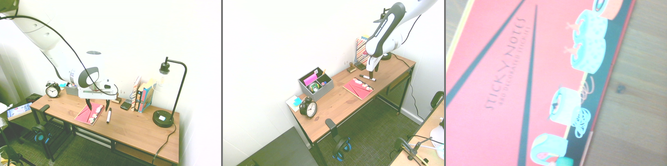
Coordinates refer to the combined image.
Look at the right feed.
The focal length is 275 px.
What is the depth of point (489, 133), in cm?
21.7
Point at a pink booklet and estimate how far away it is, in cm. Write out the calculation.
Pixel: (535, 74)
Opposite edges: (451, 47), (604, 96)
Size in the image = √((604 − 451)² + (96 − 47)²) = 161 px
True size ≈ 13.0 cm
Depth = focal length × true size / size in the image = 275 × 13.0 / 161 = 22.2 cm
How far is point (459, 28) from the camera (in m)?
0.227
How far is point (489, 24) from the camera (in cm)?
22.7
